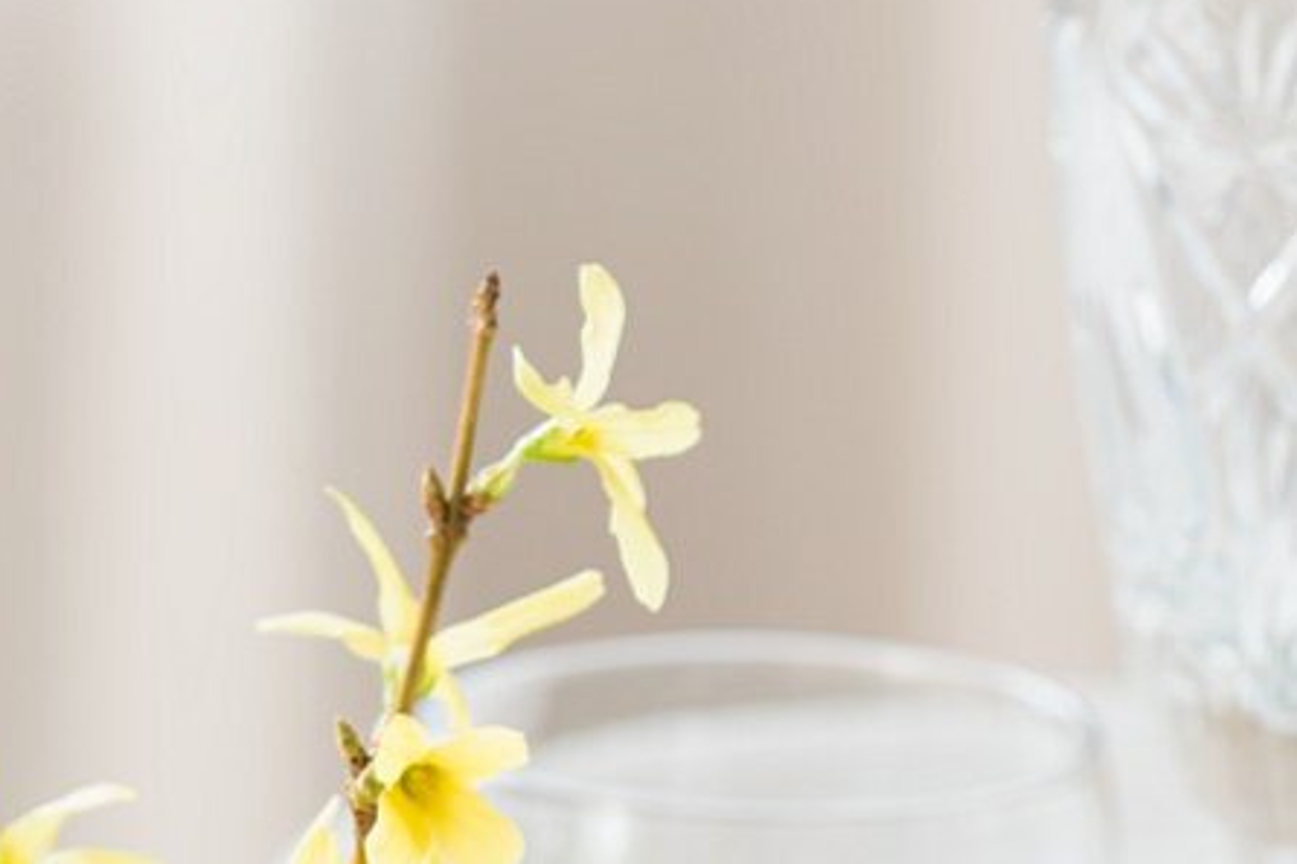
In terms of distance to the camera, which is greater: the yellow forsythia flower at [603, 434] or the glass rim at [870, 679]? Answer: The glass rim
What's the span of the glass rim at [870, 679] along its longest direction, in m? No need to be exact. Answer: 0.09 m
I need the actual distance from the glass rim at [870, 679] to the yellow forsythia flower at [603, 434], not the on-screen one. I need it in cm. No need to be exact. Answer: 21 cm
